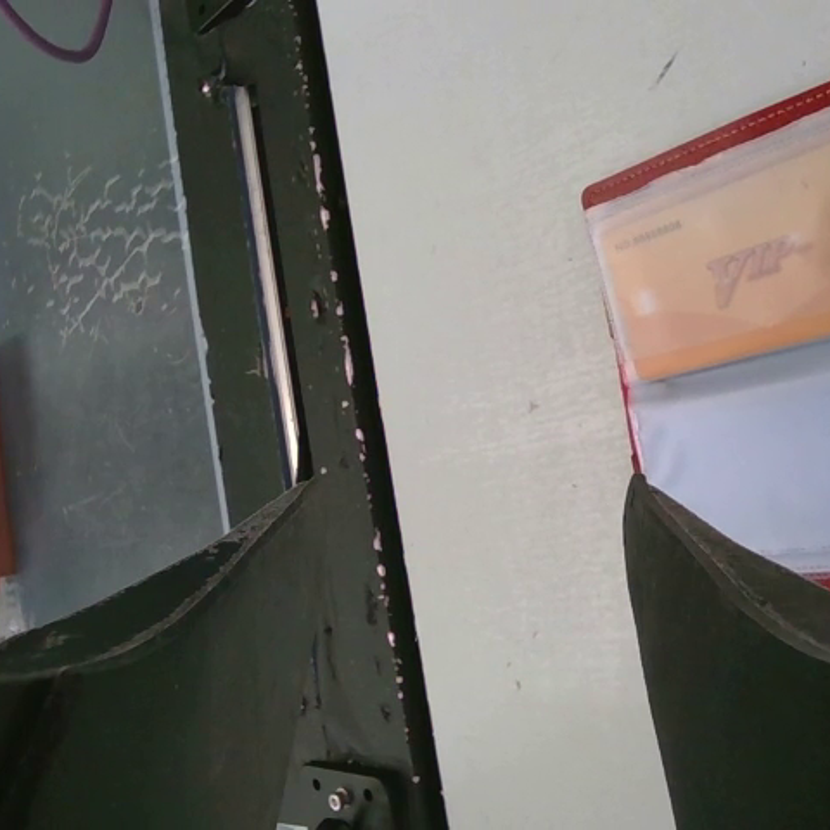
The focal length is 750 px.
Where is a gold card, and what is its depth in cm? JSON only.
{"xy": [747, 268], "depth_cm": 23.7}
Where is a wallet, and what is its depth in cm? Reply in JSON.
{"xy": [798, 436], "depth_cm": 23.5}
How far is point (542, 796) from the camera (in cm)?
31.2
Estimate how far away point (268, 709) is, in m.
0.106
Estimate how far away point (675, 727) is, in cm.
11.2
